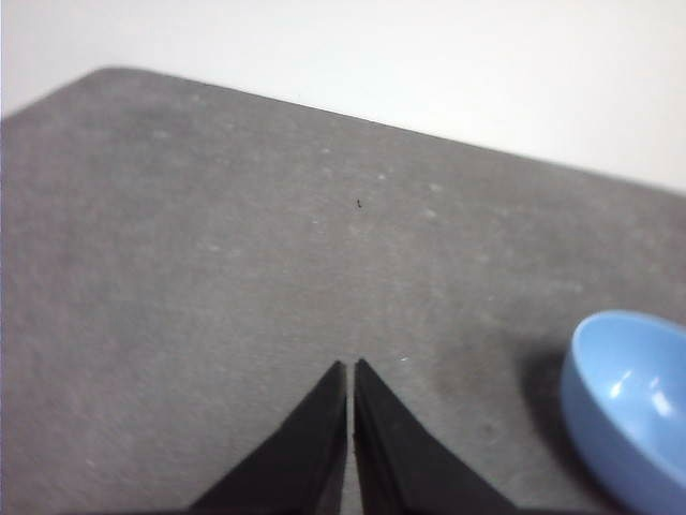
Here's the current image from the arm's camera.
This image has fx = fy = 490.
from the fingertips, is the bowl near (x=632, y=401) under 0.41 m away yep
